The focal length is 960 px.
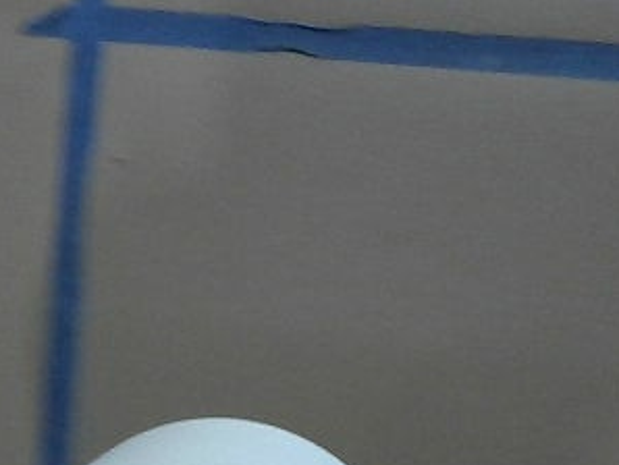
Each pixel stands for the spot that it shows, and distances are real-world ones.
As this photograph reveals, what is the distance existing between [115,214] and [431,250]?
0.294ft

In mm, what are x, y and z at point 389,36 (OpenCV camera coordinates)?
(22, -54, 264)

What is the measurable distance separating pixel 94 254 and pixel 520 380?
0.12 m

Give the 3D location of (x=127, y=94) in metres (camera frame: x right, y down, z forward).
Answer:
(-0.051, -0.039, 0.273)

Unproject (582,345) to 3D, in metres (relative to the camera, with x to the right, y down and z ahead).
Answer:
(0.073, 0.030, 0.256)

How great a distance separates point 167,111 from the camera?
27.2 centimetres

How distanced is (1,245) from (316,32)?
0.357 feet

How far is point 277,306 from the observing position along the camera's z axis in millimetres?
267

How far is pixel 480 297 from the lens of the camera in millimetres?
260

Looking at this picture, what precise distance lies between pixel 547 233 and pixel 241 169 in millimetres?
85

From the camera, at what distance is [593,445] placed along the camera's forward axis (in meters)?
0.26

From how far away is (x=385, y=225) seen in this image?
0.26 meters

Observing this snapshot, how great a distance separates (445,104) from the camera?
262 mm

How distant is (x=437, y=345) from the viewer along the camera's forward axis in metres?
0.26

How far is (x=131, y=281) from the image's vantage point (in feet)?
0.89

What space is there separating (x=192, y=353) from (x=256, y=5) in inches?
3.90

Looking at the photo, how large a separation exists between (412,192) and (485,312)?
38 mm

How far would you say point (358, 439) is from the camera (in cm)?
26.3
